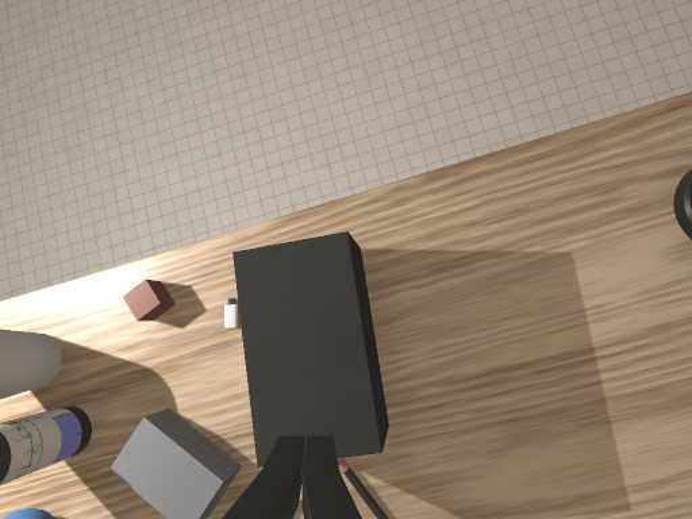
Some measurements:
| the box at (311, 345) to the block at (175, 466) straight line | 18 centimeters |
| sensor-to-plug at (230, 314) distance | 47 centimeters |
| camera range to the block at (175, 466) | 42 centimeters |
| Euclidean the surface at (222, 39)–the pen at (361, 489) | 149 centimeters |
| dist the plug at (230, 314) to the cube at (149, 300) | 8 centimeters |
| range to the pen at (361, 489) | 43 centimeters |
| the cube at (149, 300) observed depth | 46 centimeters |
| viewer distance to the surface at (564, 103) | 132 centimeters |
